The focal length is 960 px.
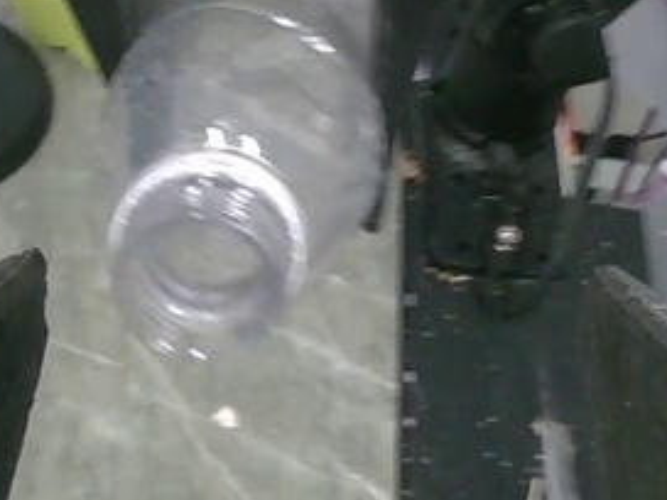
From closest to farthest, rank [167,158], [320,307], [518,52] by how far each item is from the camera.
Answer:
1. [167,158]
2. [518,52]
3. [320,307]

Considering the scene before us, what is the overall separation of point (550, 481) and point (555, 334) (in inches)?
2.75

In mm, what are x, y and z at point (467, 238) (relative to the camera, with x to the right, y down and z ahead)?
(64, -6, 459)

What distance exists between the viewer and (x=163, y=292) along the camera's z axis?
0.15 metres

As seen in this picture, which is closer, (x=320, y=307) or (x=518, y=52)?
(x=518, y=52)

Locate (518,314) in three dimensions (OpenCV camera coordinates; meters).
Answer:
(0.086, 0.030, 0.450)

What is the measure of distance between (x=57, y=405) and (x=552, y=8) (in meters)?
0.26

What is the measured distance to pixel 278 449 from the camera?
0.40m

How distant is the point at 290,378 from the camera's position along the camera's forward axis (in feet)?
1.38

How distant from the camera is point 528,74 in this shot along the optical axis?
42.8 cm

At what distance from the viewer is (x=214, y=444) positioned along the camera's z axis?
1.311ft

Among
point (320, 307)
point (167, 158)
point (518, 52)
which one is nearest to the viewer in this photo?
point (167, 158)

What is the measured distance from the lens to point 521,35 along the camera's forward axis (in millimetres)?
401

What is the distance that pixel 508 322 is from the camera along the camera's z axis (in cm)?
44.7

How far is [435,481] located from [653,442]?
0.986 feet

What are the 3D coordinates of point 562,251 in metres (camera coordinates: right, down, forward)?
(0.111, 0.000, 0.462)

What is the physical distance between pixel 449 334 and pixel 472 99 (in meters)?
0.12

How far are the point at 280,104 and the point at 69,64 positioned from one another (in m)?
0.34

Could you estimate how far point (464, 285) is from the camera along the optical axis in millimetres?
455

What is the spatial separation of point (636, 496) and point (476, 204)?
1.157 feet

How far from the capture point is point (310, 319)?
435 mm
